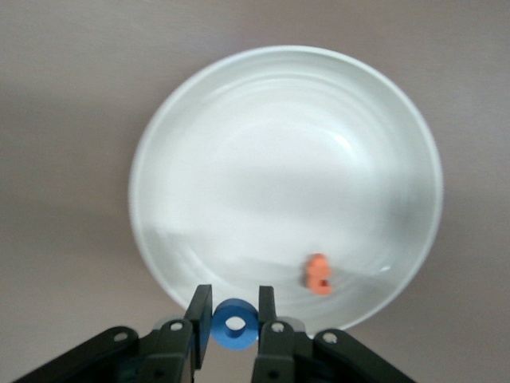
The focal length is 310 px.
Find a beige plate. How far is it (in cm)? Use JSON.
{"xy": [200, 104], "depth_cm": 19.1}
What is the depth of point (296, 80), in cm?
19.2
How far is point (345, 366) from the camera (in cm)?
9.6
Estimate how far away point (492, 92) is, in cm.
20.1
